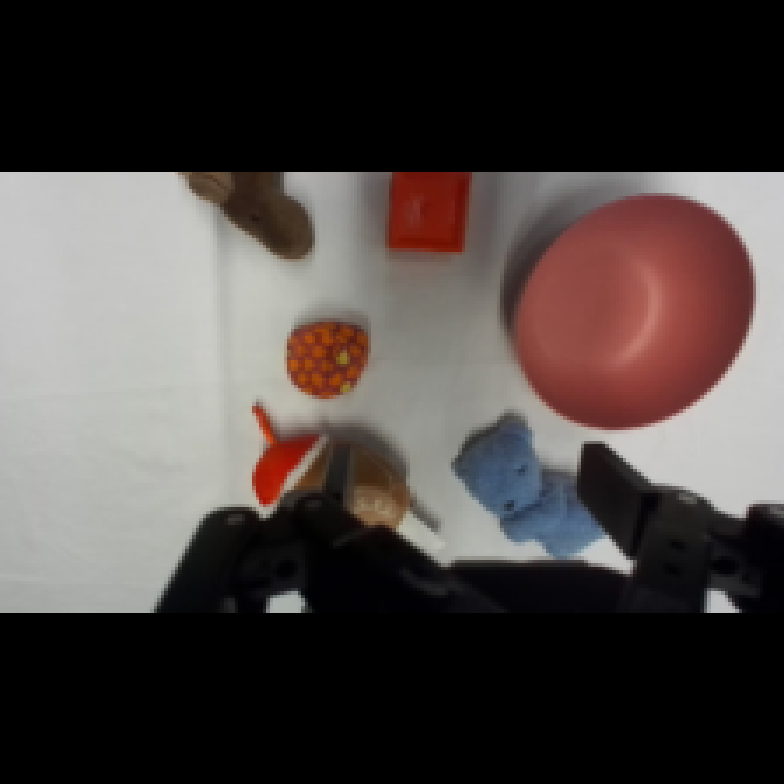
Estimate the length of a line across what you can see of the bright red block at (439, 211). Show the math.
Actual size ≈ 5.5 cm
Edges: (390, 211), (467, 211)
Apparent size = 467 - 390 = 77 px
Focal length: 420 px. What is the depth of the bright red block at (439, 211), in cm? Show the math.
Depth = focal length * actual size / apparent size = 420 * 5.5 / 77 = 30.0 cm
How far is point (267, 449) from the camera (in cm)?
37.4
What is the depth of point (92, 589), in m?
0.457
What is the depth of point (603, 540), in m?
0.441
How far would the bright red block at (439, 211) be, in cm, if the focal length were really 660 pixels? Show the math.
Depth = focal length * actual size / apparent size = 660 * 5.5 / 77 = 47.1 cm
